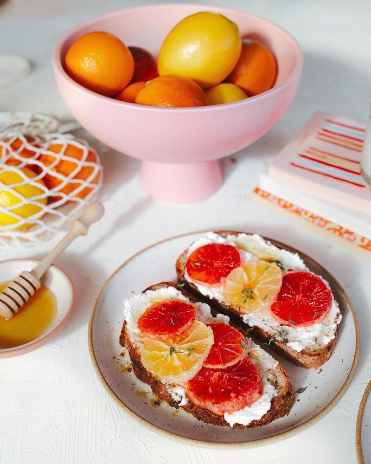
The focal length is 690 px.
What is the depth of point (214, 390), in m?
0.540
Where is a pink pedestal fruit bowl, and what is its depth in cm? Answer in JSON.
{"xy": [178, 129], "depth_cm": 64.1}
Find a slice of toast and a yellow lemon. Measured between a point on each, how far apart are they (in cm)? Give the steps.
Slice of toast: at (201, 413), depth: about 54.3 cm
Yellow lemon: at (201, 48), depth: about 66.8 cm
Difference across the image: about 32.0 cm
Depth difference = 66.8 - 54.3 = 12.5 cm
Total distance = sqrt(difference across the image^2 + depth difference^2) = sqrt(32.0^2 + 12.5^2) = 34.4 cm
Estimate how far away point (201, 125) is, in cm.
63.9
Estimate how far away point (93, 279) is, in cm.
67.6
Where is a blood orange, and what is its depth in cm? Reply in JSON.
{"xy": [226, 387], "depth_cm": 53.8}
